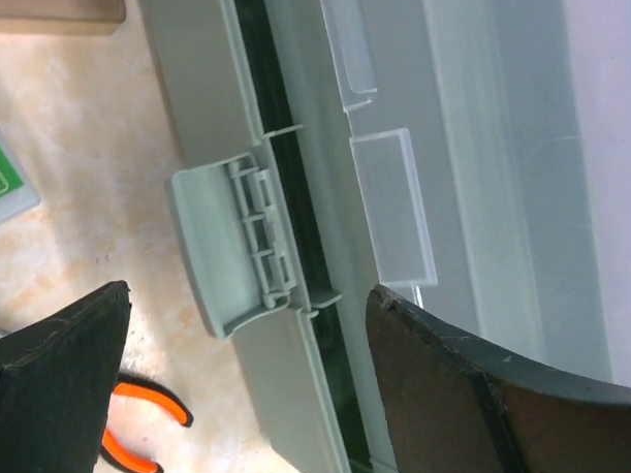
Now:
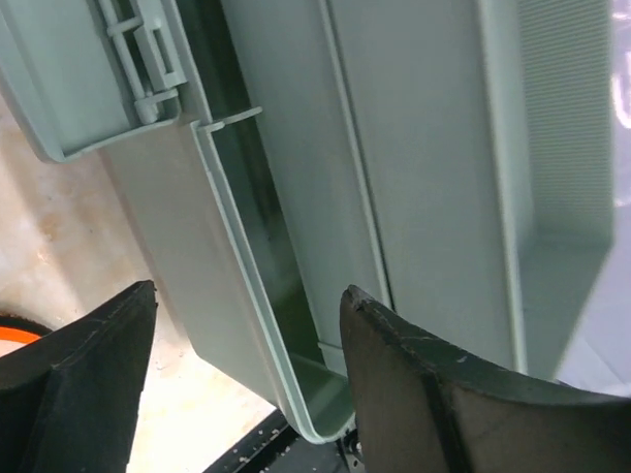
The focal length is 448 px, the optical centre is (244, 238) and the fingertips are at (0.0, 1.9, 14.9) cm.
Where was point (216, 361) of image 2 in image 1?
[287, 457]
